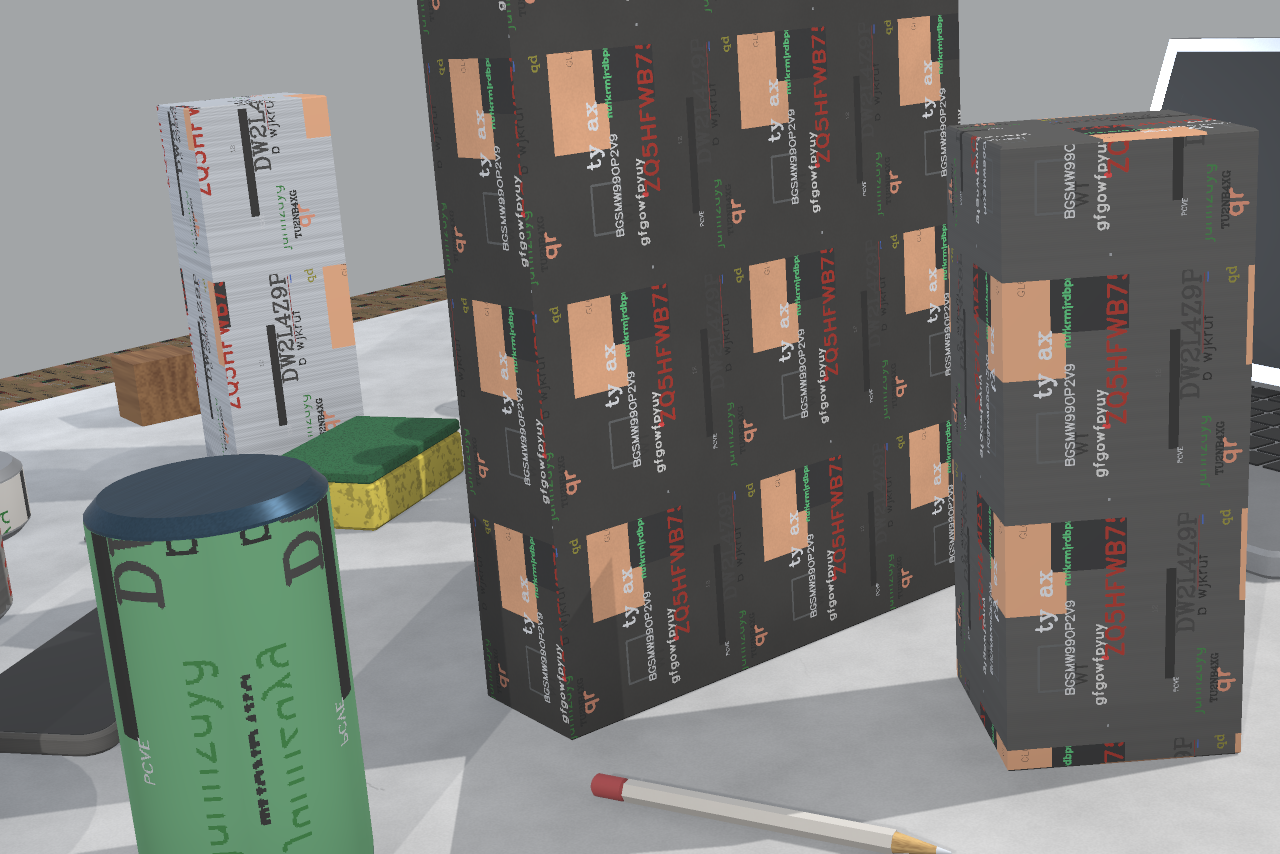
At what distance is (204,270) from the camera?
85.0 centimetres

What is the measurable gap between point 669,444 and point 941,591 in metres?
0.164

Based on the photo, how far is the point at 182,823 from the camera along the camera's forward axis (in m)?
0.441

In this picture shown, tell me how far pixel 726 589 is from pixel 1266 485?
28.5 centimetres

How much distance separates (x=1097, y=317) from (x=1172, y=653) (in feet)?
0.361

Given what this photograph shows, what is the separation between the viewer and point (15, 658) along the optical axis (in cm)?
66.3

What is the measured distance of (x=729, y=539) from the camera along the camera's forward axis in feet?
1.917

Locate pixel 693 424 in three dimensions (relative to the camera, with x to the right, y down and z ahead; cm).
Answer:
(1.9, -0.1, 56.5)

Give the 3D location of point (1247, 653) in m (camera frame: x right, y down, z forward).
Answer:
(0.218, 0.081, 0.585)

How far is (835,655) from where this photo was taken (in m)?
0.608

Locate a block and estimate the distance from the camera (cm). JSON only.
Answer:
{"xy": [156, 385], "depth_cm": 102.6}

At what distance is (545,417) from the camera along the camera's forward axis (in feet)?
1.721

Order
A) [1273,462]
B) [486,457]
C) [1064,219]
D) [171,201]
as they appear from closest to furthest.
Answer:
[1064,219]
[486,457]
[1273,462]
[171,201]

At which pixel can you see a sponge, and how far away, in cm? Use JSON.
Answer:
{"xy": [383, 465], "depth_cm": 79.3}

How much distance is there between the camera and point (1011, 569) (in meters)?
0.494

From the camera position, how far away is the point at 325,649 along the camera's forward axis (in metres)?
0.448

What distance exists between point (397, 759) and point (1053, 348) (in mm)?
254

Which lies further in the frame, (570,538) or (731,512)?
(731,512)

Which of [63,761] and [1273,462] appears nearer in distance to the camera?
[63,761]
